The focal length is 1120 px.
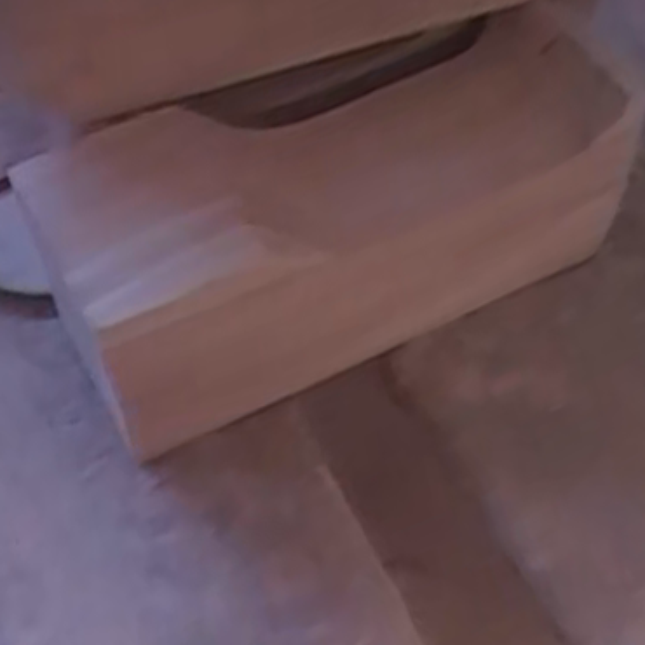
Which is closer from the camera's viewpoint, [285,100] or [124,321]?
[124,321]

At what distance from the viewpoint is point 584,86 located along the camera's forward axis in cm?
54.6

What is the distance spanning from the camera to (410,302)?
55.5 cm

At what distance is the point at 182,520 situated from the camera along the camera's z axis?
53.3 cm

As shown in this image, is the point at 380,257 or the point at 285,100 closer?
the point at 380,257

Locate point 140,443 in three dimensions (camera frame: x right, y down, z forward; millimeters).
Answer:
(-93, 62, 563)

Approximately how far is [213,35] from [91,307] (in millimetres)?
163

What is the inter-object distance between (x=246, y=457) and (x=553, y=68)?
0.799 ft

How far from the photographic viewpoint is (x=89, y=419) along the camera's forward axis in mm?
571

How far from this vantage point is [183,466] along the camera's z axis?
554 mm

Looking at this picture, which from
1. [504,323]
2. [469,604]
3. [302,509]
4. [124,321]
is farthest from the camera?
[469,604]

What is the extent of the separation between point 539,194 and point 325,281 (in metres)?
0.11

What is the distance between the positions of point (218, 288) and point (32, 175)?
137mm

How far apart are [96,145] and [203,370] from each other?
121 mm

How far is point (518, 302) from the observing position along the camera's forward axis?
0.60 metres

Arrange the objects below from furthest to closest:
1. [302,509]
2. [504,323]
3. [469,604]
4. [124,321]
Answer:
1. [469,604]
2. [504,323]
3. [302,509]
4. [124,321]

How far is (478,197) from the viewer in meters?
0.53

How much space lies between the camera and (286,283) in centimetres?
50.1

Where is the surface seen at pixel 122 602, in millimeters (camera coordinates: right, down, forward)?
(-93, 130, 511)

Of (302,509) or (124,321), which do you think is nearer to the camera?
(124,321)

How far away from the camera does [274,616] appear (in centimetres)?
50.1

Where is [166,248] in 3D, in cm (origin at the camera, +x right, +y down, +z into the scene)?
(-7.0, -3.3, 50.0)

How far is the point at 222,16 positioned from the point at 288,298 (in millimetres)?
144
